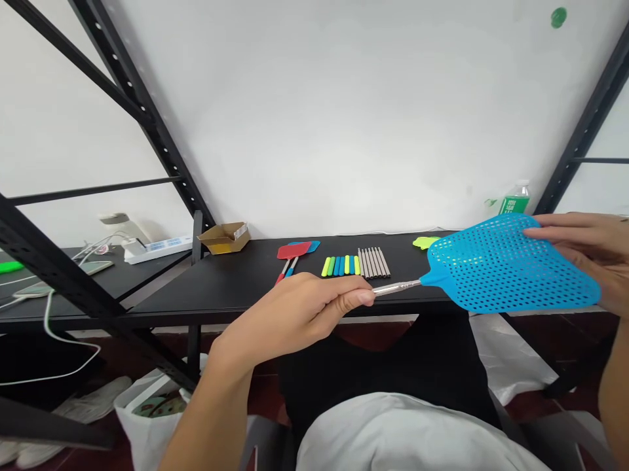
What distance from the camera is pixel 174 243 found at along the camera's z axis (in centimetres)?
79.0

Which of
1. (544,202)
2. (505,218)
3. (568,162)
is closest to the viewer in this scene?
(505,218)

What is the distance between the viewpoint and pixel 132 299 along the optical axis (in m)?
0.556

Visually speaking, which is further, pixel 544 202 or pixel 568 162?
pixel 544 202

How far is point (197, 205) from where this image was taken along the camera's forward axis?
772mm

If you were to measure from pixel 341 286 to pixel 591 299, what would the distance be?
185 mm

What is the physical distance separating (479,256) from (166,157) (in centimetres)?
81.0

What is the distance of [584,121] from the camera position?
1.364 feet

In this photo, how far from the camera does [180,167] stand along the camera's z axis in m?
0.698

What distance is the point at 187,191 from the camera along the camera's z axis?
2.451 feet

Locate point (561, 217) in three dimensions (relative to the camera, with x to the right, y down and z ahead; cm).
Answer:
(21.0, -2.1, 14.0)

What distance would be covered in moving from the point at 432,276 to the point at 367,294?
63mm

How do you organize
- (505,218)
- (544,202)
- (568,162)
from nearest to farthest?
(505,218) < (568,162) < (544,202)

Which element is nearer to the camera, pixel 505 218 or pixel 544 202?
pixel 505 218

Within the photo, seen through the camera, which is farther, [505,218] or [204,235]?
[204,235]

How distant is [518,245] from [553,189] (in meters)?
0.744

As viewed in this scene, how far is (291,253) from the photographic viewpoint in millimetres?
648

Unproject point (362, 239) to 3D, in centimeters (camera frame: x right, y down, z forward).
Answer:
(16.8, 1.9, 68.5)

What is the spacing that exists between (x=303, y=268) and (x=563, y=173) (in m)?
0.864

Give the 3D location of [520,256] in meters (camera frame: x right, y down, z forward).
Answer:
(0.170, 0.023, 0.143)

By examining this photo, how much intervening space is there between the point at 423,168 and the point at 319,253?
46.7 cm

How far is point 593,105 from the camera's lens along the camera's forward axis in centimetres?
39.4

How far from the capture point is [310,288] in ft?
0.572
